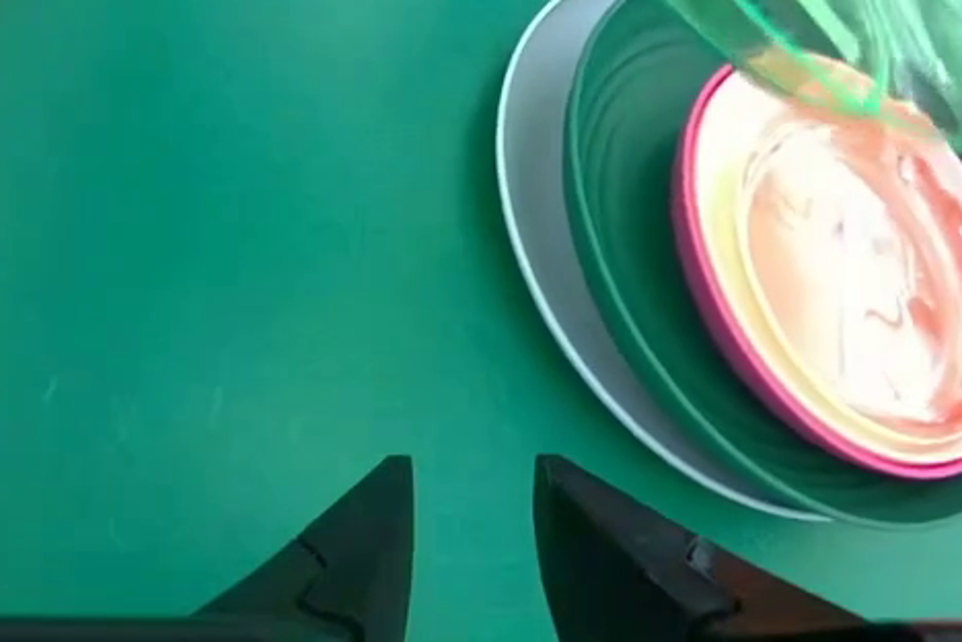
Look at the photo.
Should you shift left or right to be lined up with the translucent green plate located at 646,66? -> Right, I think.
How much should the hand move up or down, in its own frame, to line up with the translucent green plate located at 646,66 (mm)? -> Move 75 millimeters up.
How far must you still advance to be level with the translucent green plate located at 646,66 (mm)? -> Approximately 227 millimeters.
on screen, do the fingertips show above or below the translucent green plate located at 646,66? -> The fingertips appear below the translucent green plate located at 646,66 in the picture.
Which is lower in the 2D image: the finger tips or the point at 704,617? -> In the 2D image, the point at 704,617 appears lower than the finger tips.
